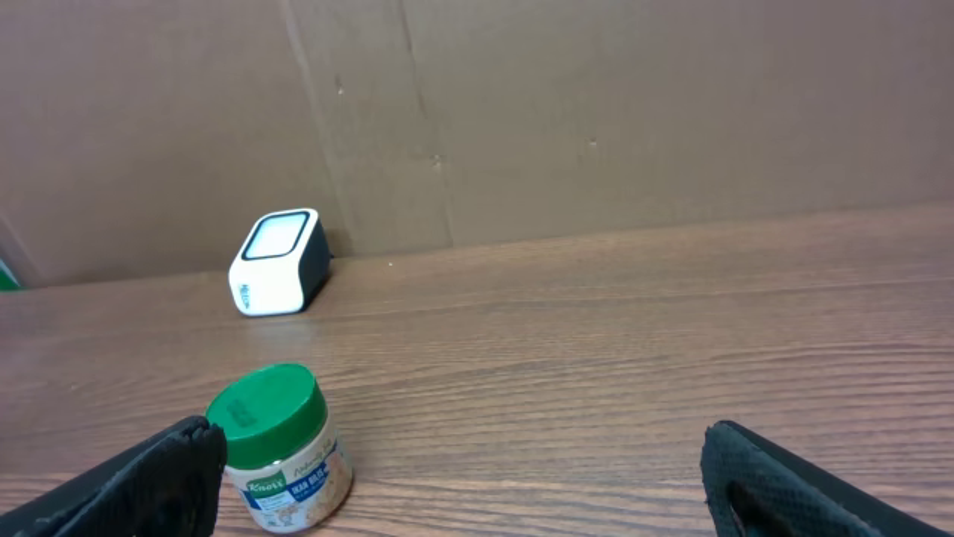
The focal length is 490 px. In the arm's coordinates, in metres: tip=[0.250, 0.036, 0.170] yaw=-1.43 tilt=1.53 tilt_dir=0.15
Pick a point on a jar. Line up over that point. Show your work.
Jar: at (289, 472)
Going straight down, the gripper lands: below the image
Offset right in the image ≈ -0.131 m
Offset up in the image ≈ 0.124 m
Image right, in the arm's axes = (cos(yaw), sin(yaw)) = (cos(-1.43), sin(-1.43)) = (0.140, -0.990)
Image up, in the arm's axes = (-sin(yaw), cos(yaw)) = (0.990, 0.140)
Move = offset right × image right + offset up × image up = -0.131 × (0.140, -0.990) + 0.124 × (0.990, 0.140) = (0.104, 0.147) m
New position = tip + move = (0.250, 0.036) + (0.104, 0.147) = (0.354, 0.183) m
Distance to move = √(0.104² + 0.147²) = 0.180 m
Already lined up (within 0.02 m)? 0.180 ≥ 0.02, so no
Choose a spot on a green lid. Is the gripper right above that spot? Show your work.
Green lid: at (270, 410)
Going straight down, the gripper lands: below the image
Offset right in the image ≈ -0.138 m
Offset up in the image ≈ 0.142 m
Image right, in the arm's axes = (cos(yaw), sin(yaw)) = (cos(-1.43), sin(-1.43)) = (0.140, -0.990)
Image up, in the arm's axes = (-sin(yaw), cos(yaw)) = (0.990, 0.140)
Move = offset right × image right + offset up × image up = -0.138 × (0.140, -0.990) + 0.142 × (0.990, 0.140) = (0.121, 0.157) m
New position = tip + move = (0.250, 0.036) + (0.121, 0.157) = (0.371, 0.193) m
Distance to move = √(0.121² + 0.157²) = 0.198 m
Lined up (within 0.02 m)? 0.198 ≥ 0.02, so no
